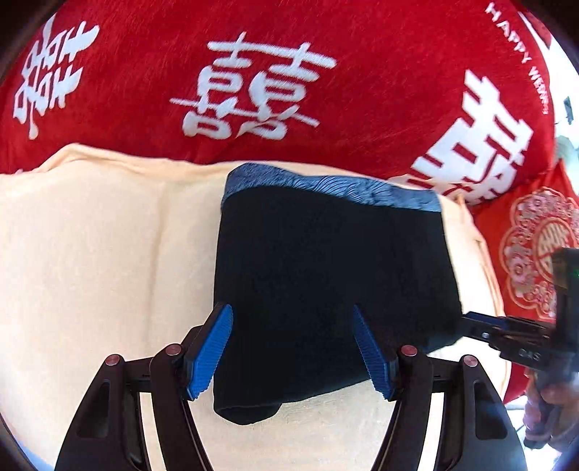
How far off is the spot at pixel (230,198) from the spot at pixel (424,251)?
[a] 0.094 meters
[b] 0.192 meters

[b] 0.192 meters

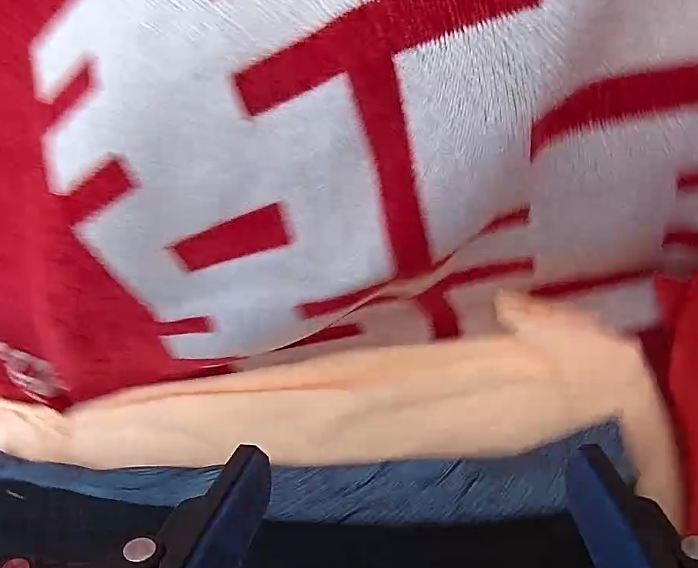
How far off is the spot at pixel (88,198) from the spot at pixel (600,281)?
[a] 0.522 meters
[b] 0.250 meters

[b] 0.250 meters

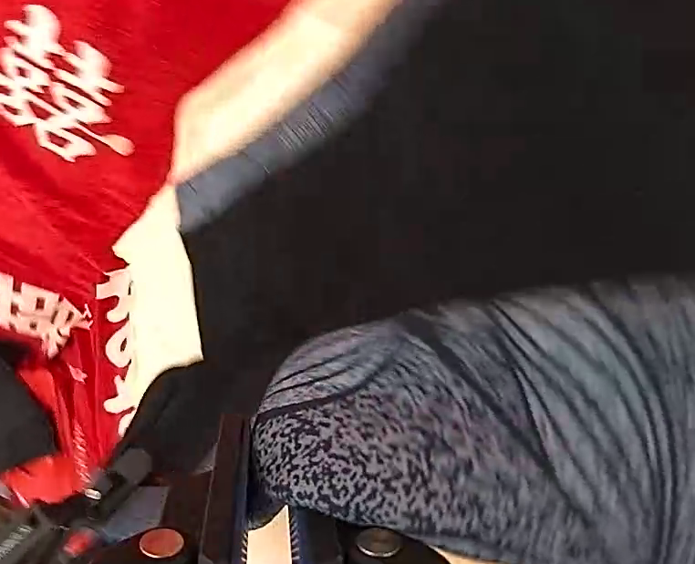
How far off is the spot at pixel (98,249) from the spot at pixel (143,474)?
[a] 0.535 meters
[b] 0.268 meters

[a] 0.535 meters

